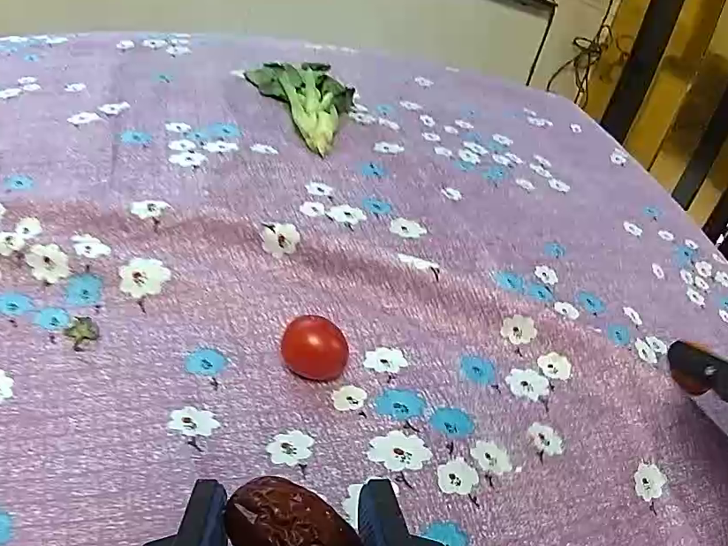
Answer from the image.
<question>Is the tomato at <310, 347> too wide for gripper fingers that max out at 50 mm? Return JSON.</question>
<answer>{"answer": false}</answer>
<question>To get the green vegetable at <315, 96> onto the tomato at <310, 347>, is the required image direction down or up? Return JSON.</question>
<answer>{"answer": "down"}</answer>
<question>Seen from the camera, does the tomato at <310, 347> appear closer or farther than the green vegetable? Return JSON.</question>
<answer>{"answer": "closer"}</answer>
